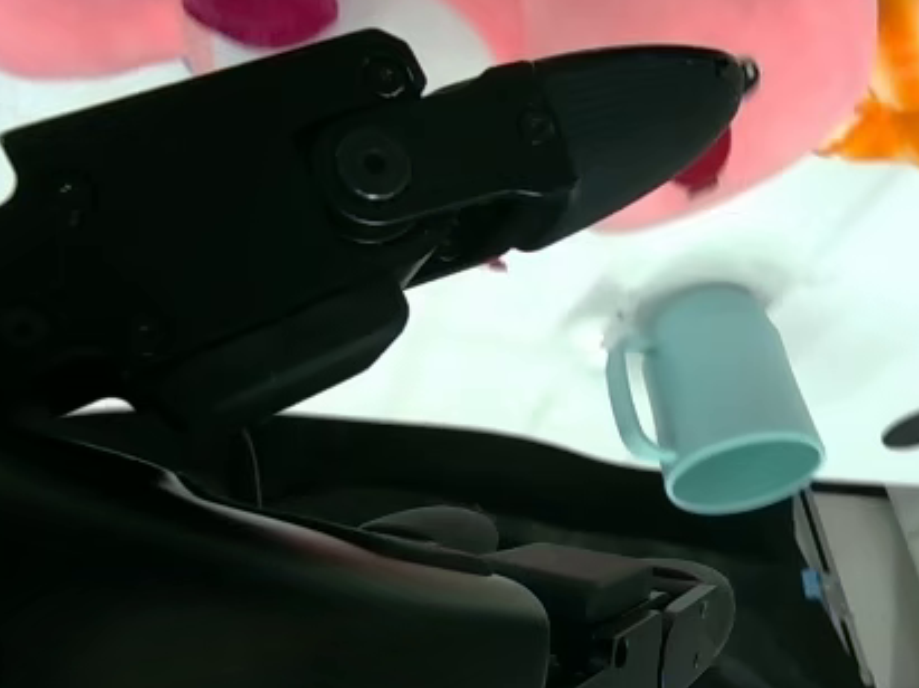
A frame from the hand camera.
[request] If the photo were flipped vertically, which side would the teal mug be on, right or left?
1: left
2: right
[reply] 2
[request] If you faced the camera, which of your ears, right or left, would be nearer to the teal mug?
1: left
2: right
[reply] 1
